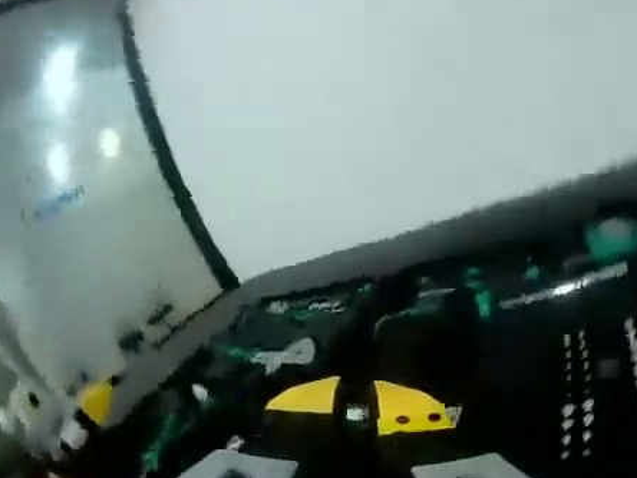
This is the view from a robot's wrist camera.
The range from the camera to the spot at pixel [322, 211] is 682 mm.
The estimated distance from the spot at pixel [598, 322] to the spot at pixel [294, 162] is 632 mm.
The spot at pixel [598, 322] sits 105 mm from the camera.
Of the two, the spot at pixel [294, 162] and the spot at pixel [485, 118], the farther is the spot at pixel [294, 162].
